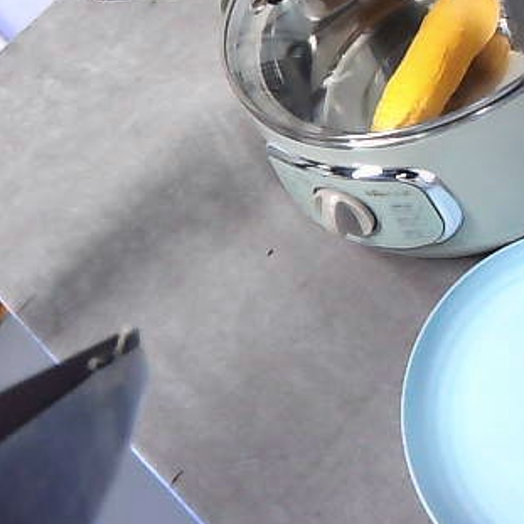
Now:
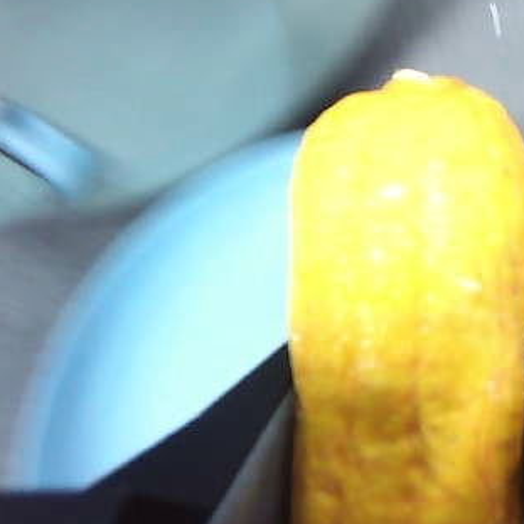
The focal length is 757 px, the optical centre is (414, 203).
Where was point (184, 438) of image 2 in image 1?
on the gripper
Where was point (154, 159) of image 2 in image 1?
[490, 227]
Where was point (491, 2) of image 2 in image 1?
out of view
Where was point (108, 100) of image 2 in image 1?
[481, 192]
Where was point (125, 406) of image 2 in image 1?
[453, 362]
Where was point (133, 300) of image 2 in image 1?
[464, 307]
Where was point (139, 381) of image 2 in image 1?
[461, 351]
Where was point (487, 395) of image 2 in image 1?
moved
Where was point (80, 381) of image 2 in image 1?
[432, 343]
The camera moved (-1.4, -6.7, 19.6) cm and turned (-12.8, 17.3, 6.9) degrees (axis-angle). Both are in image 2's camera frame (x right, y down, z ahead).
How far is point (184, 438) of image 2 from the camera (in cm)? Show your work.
In image 1: it moves with the camera, so can't triangulate
Estimated depth ≈ 9.1 cm
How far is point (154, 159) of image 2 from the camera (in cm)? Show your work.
In image 1: (490, 227)
Lens distortion: small
Corrected for the turn = (490, 227) rotated by (12.8, -17.3, -6.9) degrees = (250, 59)
Shift in y = 59 - 159 = -100 px
Pixels from centre = 59 - 203 = -144 px
Depth = (focal length · move down - pixels from centre · move ahead) / shift = (757 · (-6.7) - (-144) · 19.6) / (-100) = (-5071.9 - (-2822.4)) / (-100) = -2249.5 / (-100) = 22.5 cm
